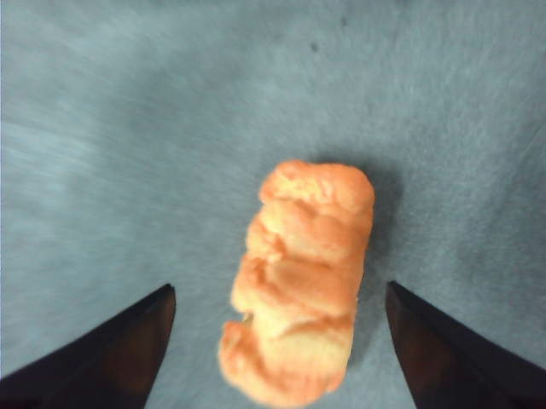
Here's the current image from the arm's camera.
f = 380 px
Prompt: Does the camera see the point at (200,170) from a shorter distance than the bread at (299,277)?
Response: no

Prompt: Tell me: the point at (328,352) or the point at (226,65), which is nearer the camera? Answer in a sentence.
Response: Pretty sure it's the point at (328,352).

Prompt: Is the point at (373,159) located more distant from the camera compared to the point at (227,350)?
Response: yes

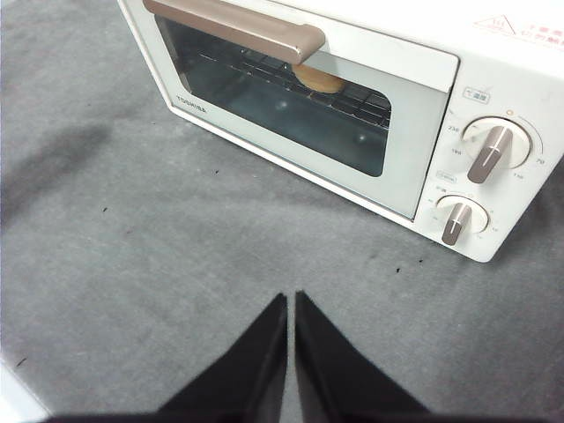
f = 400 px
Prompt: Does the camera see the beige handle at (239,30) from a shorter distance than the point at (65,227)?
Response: yes

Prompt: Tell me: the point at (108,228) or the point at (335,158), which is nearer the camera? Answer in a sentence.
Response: Pretty sure it's the point at (335,158).

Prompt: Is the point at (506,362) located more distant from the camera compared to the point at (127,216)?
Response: no

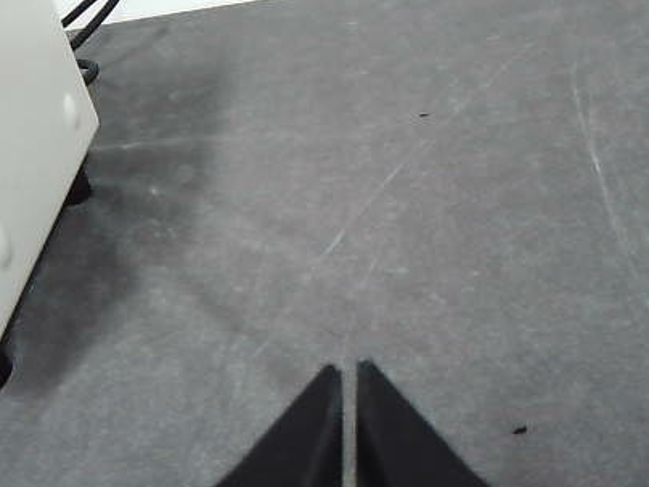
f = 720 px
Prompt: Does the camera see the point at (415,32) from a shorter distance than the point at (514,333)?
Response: no

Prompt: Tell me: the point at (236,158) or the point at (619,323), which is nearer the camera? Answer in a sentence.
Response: Pretty sure it's the point at (619,323).

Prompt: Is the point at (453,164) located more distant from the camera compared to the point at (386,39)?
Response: no

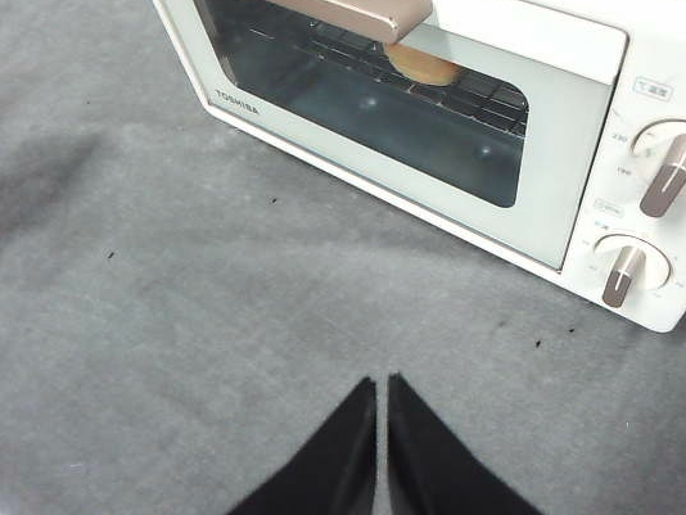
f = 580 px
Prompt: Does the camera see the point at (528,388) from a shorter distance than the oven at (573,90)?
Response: no

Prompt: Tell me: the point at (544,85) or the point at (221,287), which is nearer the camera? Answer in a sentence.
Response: Pretty sure it's the point at (544,85).

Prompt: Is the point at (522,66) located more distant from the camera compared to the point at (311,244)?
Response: no

